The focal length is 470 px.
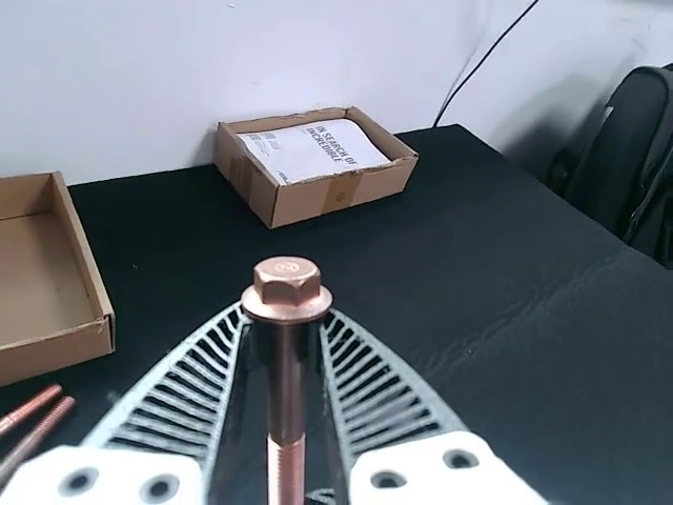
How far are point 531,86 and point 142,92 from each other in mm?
691

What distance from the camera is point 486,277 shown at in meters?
0.524

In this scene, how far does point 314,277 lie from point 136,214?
16.18 inches

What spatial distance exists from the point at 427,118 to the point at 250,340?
702 mm

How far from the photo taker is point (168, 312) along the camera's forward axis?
38.9cm

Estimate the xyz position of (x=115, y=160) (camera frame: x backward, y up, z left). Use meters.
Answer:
(-0.509, 0.103, 0.235)

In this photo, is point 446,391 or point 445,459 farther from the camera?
point 446,391

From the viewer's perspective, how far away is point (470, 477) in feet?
0.250

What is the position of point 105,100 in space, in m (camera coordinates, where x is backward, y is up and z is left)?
(-0.465, 0.152, 0.224)

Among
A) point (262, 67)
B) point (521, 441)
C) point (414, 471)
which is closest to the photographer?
point (414, 471)

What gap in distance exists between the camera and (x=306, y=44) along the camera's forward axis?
0.552 metres

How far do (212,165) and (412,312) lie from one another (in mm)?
306

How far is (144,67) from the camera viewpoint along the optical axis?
0.467 metres

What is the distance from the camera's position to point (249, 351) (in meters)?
0.118

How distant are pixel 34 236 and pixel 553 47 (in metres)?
0.845

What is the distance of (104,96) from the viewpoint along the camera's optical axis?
0.462 metres

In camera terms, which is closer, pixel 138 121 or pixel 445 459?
pixel 445 459

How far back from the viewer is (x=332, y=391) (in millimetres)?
98

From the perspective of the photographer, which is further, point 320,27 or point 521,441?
point 320,27

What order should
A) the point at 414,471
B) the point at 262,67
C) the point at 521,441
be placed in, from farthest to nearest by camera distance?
1. the point at 262,67
2. the point at 521,441
3. the point at 414,471

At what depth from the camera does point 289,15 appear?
1.704 ft

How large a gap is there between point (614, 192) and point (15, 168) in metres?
0.949

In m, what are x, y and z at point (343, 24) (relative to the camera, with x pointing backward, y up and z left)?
(-0.563, 0.274, -0.010)
